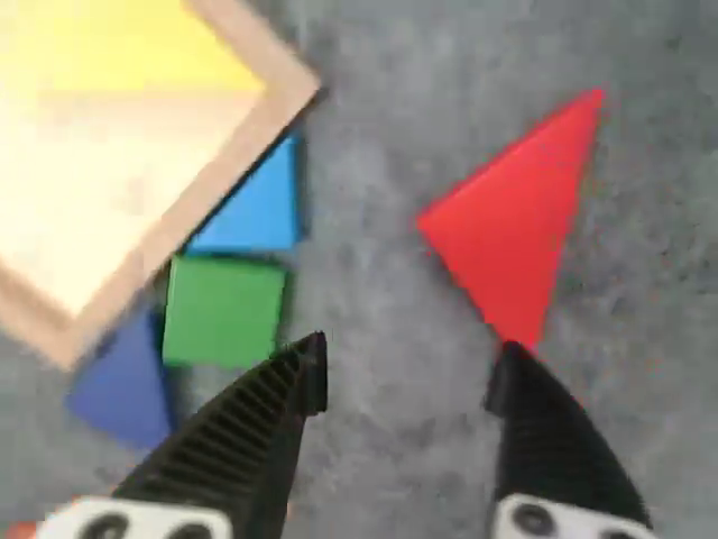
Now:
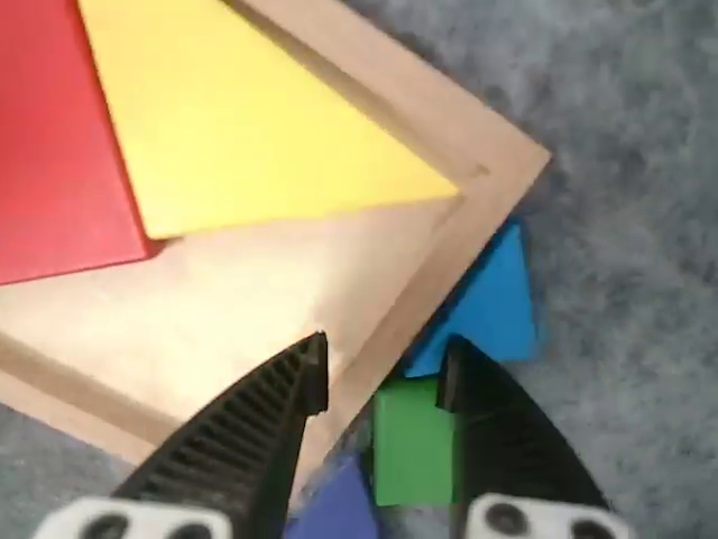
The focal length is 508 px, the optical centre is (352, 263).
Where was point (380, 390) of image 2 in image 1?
[177, 255]
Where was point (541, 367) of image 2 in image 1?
[309, 262]
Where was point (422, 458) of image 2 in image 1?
[203, 319]
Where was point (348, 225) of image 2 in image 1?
[164, 113]
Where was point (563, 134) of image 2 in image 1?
[334, 78]
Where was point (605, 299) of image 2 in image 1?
[358, 213]
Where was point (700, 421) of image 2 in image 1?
[425, 326]
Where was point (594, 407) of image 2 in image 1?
[346, 301]
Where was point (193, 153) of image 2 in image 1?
[41, 25]
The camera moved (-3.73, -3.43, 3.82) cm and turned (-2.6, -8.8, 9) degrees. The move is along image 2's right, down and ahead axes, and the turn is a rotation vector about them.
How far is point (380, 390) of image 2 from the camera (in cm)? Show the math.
Same point in image 1: (177, 255)
Lens distortion: small
Without the rotation = (177, 255) rotated by (2.6, 8.8, -9) degrees = (259, 253)
Shift in y = 253 - 390 = -137 px
Pixels from centre = 253 - 263 = -10 px
Depth = (focal length × move down - pixels from centre × move ahead) / shift = (508 × (-3.43) - (-10) × 3.82) / (-137) = (-1742.44 - (-38.2)) / (-137) = -1704.24 / (-137) = 12.4 cm
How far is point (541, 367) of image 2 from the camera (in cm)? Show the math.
Same point in image 1: (309, 262)
Lens distortion: small
Without the rotation = (309, 262) rotated by (2.6, 8.8, -9) degrees = (385, 240)
Shift in x = 385 - 541 = -156 px
Pixels from centre = 385 - 352 = 33 px
Depth = (focal length × move right - pixels from centre × move ahead) / shift = (508 × (-3.73) - 33 × 3.82) / (-156) = (-1894.84 - 126.06) / (-156) = -2020.9 / (-156) = 13.0 cm
